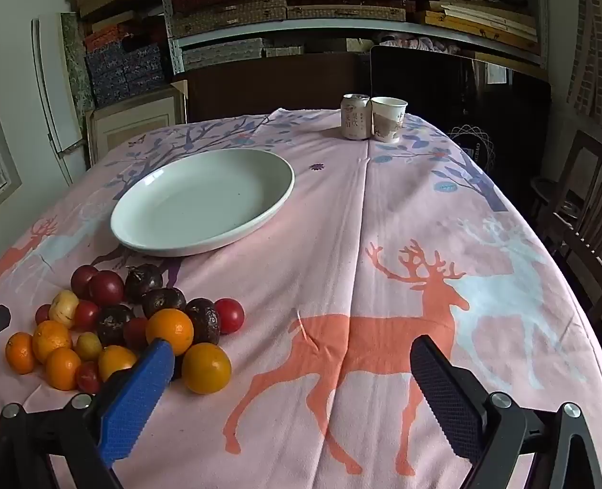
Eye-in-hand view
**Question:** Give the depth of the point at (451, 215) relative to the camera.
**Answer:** 34.1 centimetres.

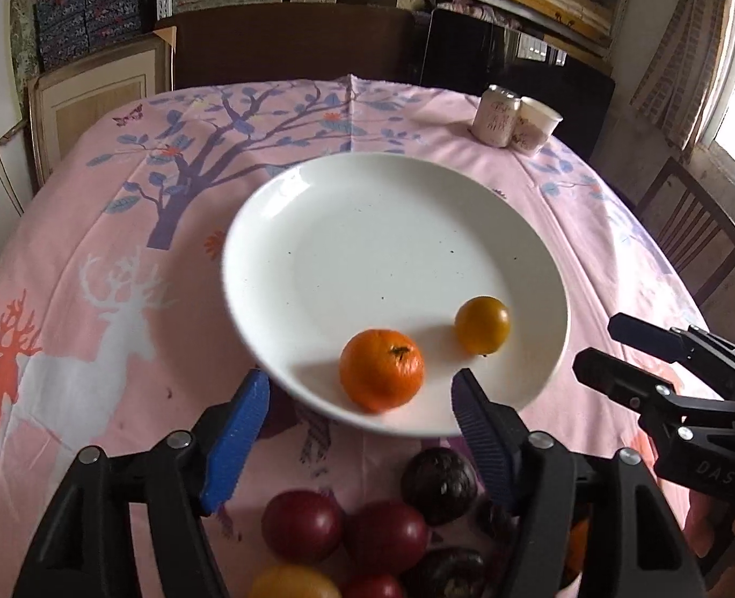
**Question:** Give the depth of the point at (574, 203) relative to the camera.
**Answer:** 38.6 centimetres.

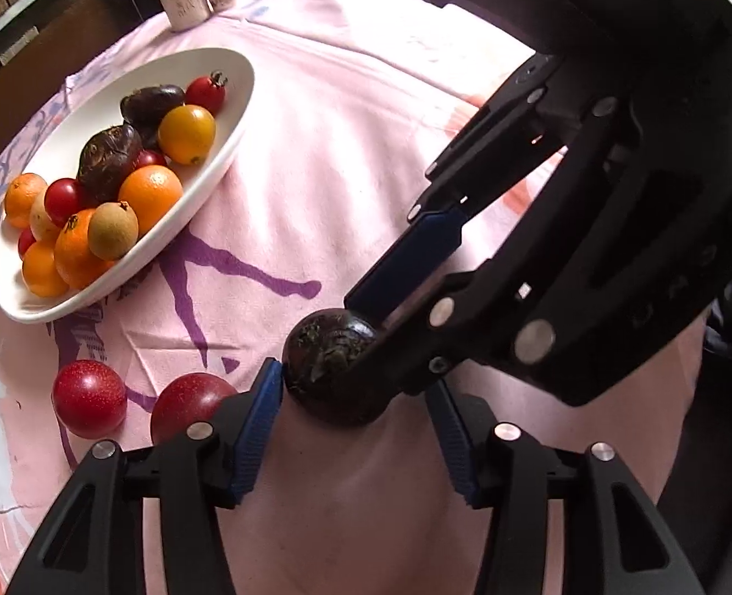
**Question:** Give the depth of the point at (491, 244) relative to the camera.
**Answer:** 14.8 centimetres.

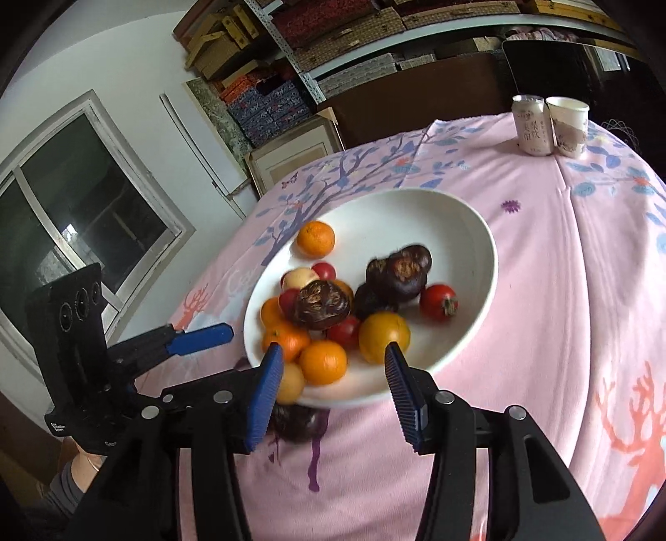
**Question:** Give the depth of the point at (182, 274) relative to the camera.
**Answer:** 118.6 centimetres.

